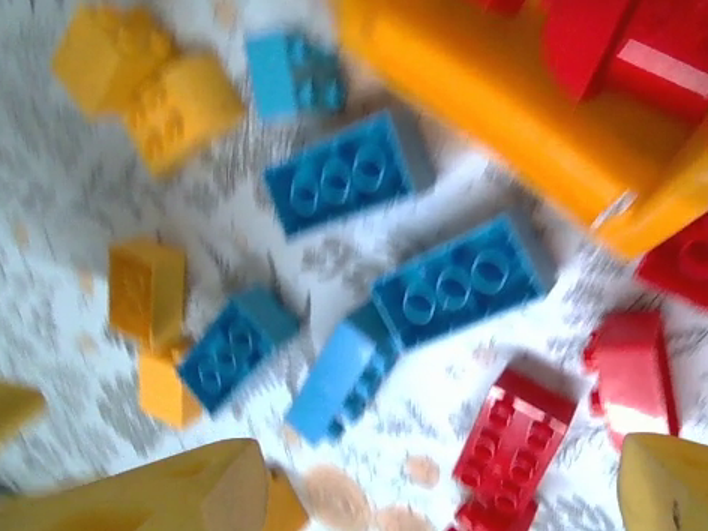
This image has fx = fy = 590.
The TCP, moving up or down in the tool frame to center on the orange-yellow bin @ <506, 77>, needs to go 4.2 centimeters up.
The forward offset of the orange-yellow bin @ <506, 77> from the gripper's fingertips along the approach axis is 10.6 centimeters.
In the left-right direction, the orange-yellow bin @ <506, 77> is displaced from the claw by 2.0 centimeters to the right.
